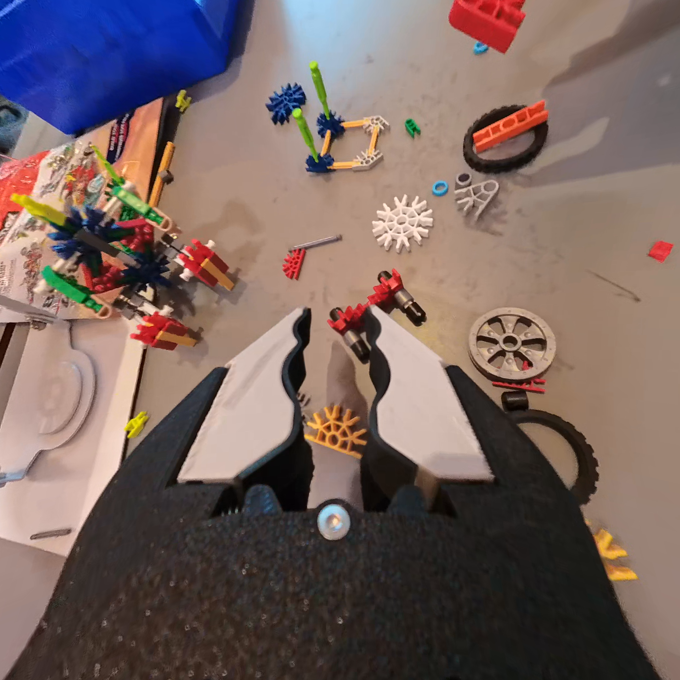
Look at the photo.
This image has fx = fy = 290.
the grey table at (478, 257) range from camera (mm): 167
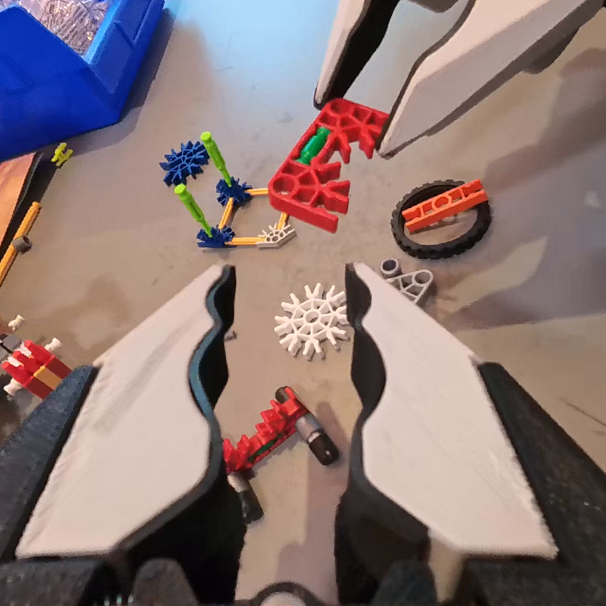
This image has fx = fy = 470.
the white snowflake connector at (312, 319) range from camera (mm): 226
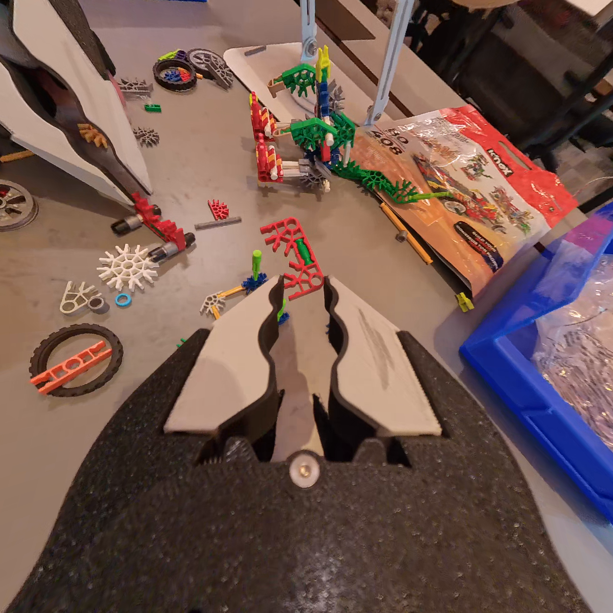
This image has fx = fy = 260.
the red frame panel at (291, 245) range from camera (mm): 154
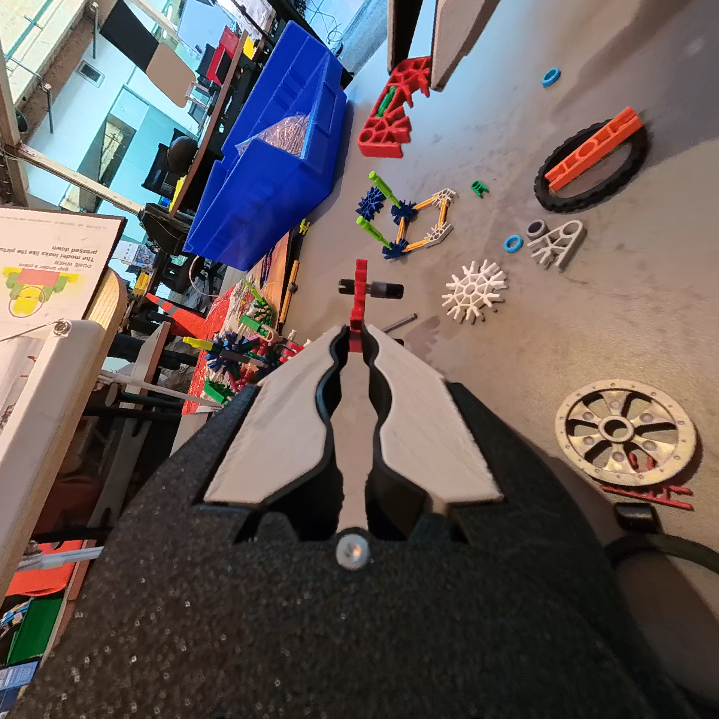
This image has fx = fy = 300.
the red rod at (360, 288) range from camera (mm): 163
